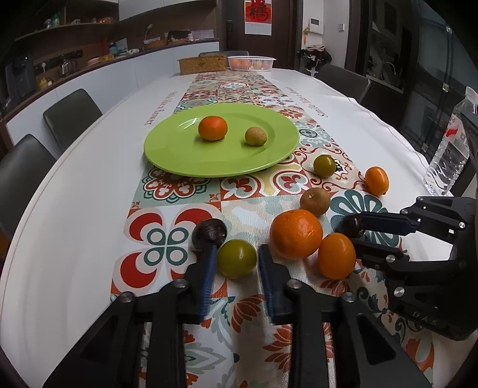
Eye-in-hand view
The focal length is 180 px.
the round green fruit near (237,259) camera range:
11.8 cm
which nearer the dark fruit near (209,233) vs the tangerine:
the dark fruit
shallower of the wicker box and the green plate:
the green plate
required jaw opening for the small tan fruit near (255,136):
2.9 cm
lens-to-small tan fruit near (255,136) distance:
22.0 cm
